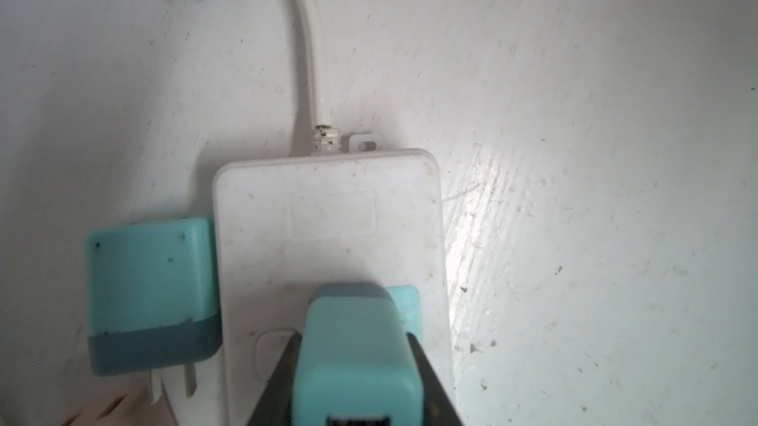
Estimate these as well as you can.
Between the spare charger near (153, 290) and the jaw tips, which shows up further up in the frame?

the spare charger near (153, 290)

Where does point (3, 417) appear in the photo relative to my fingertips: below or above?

below

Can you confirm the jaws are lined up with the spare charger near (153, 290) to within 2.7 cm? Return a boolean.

false

